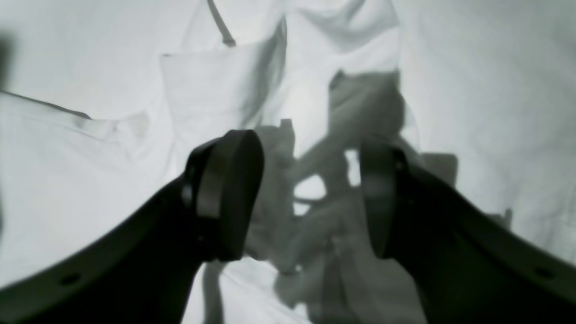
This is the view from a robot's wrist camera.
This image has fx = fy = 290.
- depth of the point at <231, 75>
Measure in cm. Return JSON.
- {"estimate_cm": 17.6}
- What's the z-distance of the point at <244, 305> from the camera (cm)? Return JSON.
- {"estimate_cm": 17.9}
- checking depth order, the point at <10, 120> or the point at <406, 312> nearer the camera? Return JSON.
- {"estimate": "point at <406, 312>"}
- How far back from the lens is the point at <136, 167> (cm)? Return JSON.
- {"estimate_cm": 19.4}
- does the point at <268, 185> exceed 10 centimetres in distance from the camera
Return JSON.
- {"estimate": true}
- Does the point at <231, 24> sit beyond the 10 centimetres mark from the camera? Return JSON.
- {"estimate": true}
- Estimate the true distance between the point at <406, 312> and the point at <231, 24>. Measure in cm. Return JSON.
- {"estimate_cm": 20.7}
